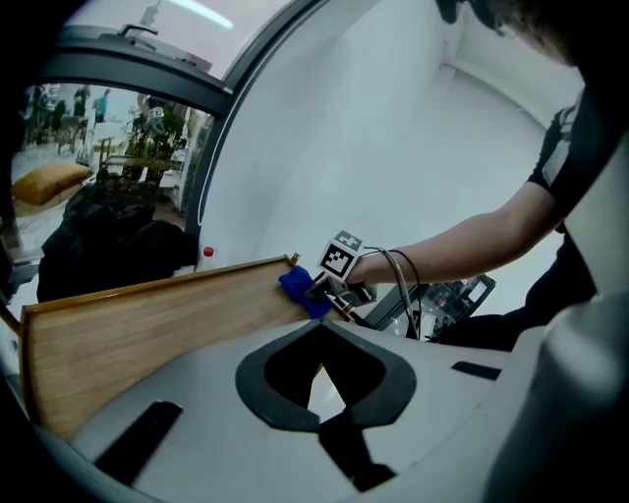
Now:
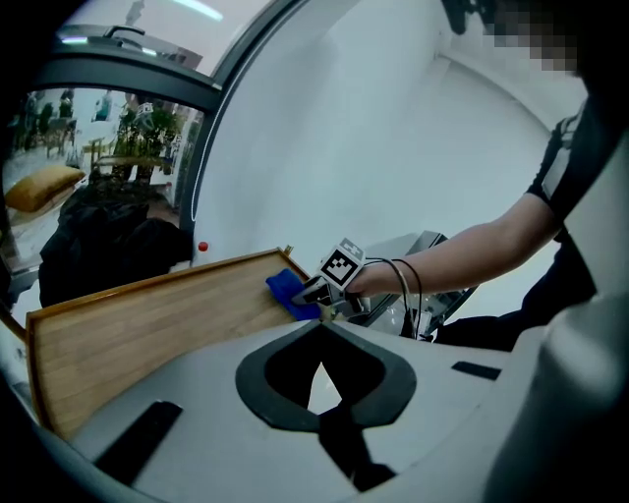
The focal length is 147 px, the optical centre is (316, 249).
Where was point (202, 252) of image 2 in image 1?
[208, 258]
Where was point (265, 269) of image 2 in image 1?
[272, 276]
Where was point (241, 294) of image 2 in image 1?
[246, 301]
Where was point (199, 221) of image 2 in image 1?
[205, 226]
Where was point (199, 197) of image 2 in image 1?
[206, 202]
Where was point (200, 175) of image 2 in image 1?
[209, 179]
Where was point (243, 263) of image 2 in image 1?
[249, 269]
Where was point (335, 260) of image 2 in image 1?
moved
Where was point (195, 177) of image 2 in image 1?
[202, 181]
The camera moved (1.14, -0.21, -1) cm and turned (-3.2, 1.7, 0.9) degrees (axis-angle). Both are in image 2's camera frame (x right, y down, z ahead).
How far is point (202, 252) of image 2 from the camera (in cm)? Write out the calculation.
Same point in image 1: (208, 258)
Lens distortion: too large to triangulate
Depth ≈ 41.6 cm
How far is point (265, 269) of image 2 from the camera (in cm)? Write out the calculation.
Same point in image 1: (272, 276)
Lens distortion: small
Without the rotation = (272, 276) rotated by (3.2, -1.7, -0.9) degrees = (268, 269)
Disparity in x = 268 − 265 = 3 px, too small to triangulate
Depth ≈ 40.0 cm
